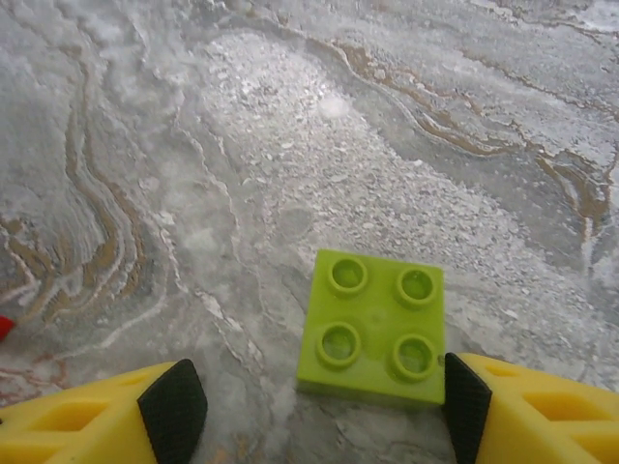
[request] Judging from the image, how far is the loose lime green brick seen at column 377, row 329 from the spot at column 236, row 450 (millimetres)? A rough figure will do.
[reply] 44
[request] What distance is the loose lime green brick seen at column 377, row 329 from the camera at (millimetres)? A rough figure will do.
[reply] 84
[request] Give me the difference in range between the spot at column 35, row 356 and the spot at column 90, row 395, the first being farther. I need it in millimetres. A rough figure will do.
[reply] 25
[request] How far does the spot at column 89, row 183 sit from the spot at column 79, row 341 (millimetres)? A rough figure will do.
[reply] 53
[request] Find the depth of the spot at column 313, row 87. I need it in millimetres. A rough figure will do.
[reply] 152
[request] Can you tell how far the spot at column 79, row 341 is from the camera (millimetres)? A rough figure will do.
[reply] 99
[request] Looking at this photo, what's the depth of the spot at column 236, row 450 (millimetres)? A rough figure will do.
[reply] 88
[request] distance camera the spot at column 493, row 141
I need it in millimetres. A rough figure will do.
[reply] 141
